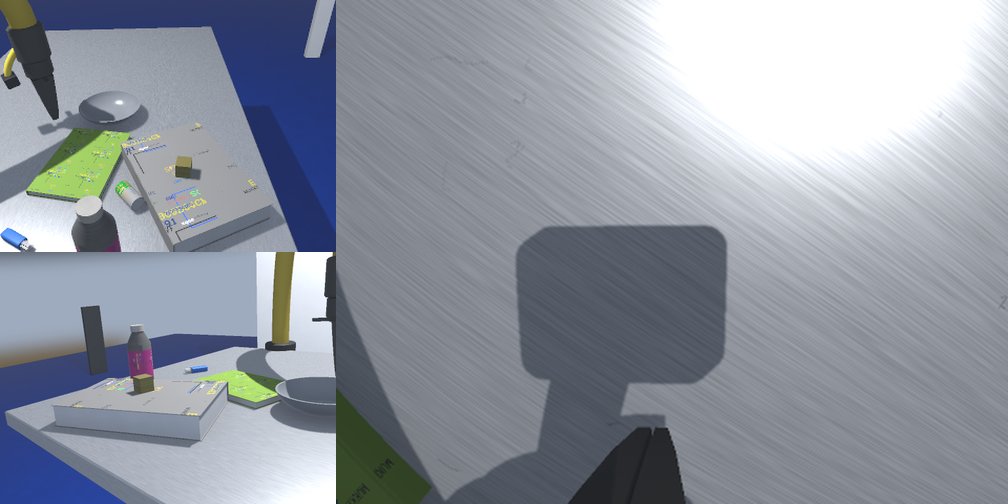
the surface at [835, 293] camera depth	11.3 cm.
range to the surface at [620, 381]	12.1 cm.
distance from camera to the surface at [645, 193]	11.3 cm.
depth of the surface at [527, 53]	10.9 cm.
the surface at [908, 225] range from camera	10.9 cm.
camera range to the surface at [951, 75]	10.2 cm.
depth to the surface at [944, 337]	11.2 cm.
